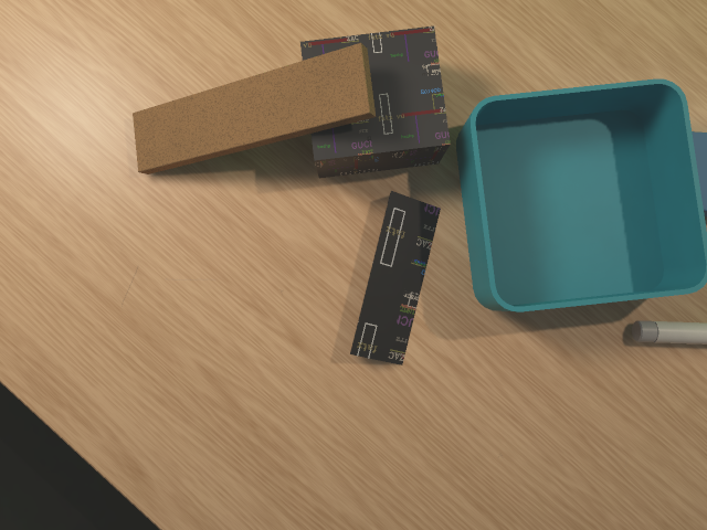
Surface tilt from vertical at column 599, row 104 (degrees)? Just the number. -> 0
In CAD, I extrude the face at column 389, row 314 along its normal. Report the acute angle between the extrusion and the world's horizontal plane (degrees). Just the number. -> 64
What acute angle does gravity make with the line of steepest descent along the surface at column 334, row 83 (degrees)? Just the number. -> 67
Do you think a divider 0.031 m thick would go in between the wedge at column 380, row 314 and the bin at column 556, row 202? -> no
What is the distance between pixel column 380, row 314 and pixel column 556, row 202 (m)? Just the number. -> 0.184
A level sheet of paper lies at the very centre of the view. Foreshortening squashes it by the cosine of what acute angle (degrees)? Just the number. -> 4
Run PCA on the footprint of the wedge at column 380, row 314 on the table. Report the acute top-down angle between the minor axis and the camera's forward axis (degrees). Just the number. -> 76
